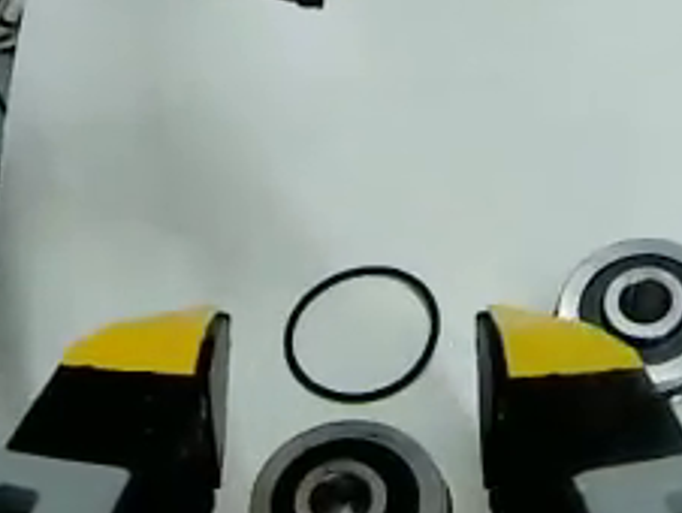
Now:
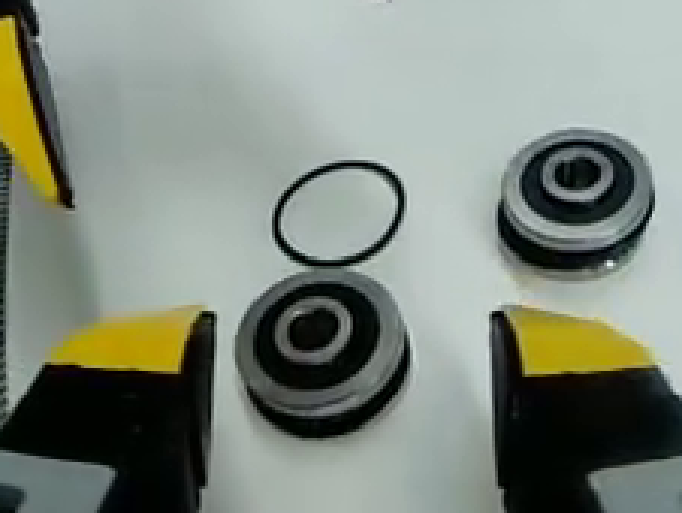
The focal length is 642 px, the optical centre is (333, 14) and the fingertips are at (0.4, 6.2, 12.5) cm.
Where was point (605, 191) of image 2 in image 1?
[676, 325]
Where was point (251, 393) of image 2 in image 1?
out of view
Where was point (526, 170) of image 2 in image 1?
[584, 293]
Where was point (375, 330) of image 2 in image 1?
[413, 504]
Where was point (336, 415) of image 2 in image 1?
out of view
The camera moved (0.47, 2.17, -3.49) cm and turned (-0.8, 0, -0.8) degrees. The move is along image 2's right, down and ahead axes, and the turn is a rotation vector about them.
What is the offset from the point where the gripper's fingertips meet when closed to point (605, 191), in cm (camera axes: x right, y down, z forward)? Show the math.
Same point in image 1: (676, 325)
Lens distortion: too large to triangulate
Depth by eye ≈ 14.9 cm
Right of the camera ≈ 6.9 cm
Down from the camera ≈ 4.5 cm
Offset = (right, down, depth) - fingertips = (6.9, 4.5, 14.9) - (0.4, 6.2, 12.5) = (6.5, -1.7, 2.4) cm
Between the fingers? no
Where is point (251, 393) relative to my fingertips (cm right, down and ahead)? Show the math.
Same point in image 1: out of view, so can't triangulate
Depth by eye ≈ 13.3 cm
Right of the camera ≈ -2.0 cm
Down from the camera ≈ 9.0 cm
Offset = (right, down, depth) - fingertips = (-2.0, 9.0, 13.3) - (0.4, 6.2, 12.5) = (-2.4, 2.8, 0.8) cm
Between the fingers? no
